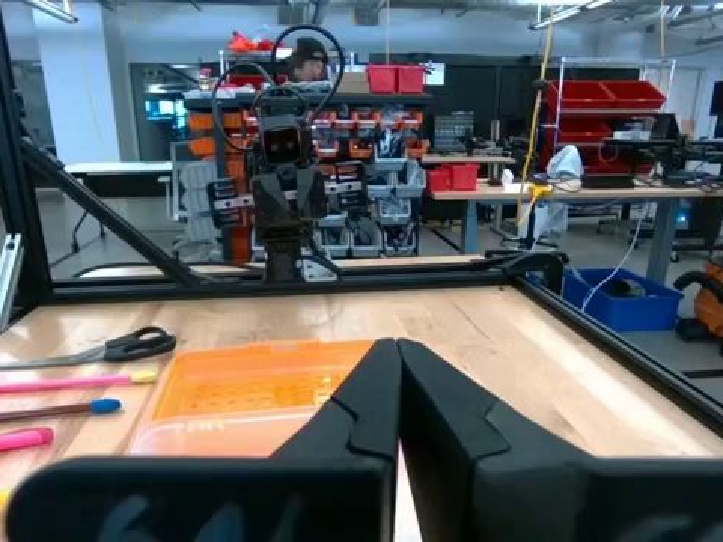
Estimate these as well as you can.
The point at [612, 316] has a depth from the camera of 2.5 m.
Comparing the point at [250, 390] and the point at [580, 256], the more distant object is the point at [580, 256].
Taking the point at [396, 237] as the reference, the point at [668, 216] is farther away by 0.6 m.
The real-world distance between the point at [612, 316] and the point at [668, 216] is approximately 0.9 m.
The point at [502, 393] and the point at [128, 277] differ in depth, and the closer of them is the point at [502, 393].
